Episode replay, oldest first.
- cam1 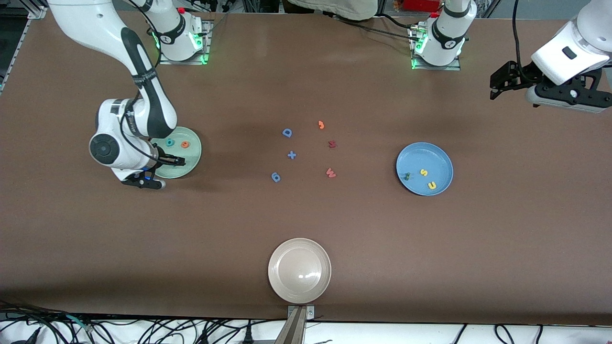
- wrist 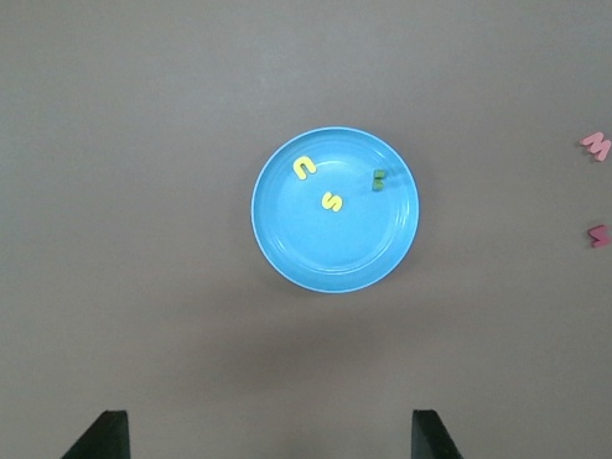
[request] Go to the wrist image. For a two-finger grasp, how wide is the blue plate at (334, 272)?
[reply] 19.8 centimetres
